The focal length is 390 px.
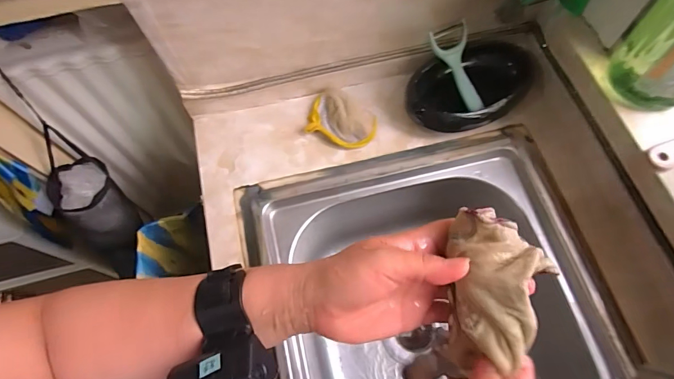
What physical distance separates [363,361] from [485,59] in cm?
50.0

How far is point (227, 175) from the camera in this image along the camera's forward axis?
570 millimetres

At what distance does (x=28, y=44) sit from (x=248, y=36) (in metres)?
0.301

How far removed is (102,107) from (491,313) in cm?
65.5

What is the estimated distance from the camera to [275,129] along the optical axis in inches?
23.47

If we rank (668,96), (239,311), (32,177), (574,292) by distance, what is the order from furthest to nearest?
(32,177), (574,292), (668,96), (239,311)

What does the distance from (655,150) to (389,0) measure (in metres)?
0.348

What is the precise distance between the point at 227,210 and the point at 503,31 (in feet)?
1.587

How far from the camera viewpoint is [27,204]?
1.930ft

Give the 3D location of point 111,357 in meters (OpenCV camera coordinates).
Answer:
(-0.158, 0.117, 0.275)

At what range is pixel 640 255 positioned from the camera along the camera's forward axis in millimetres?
474

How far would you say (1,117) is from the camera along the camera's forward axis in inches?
22.54

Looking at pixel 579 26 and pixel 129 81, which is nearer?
pixel 579 26

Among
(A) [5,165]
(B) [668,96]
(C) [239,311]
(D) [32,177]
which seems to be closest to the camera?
(C) [239,311]

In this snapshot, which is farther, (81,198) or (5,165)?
(81,198)

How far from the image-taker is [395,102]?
1.975ft

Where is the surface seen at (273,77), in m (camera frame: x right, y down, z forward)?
(-0.094, -0.164, 0.581)

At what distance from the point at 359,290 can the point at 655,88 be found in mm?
396

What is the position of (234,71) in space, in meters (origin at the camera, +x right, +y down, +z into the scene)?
(-0.144, -0.166, 0.556)

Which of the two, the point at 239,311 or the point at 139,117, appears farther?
the point at 139,117

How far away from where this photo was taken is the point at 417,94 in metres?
0.557

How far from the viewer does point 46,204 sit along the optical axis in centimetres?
64.1

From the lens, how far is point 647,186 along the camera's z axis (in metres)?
0.429
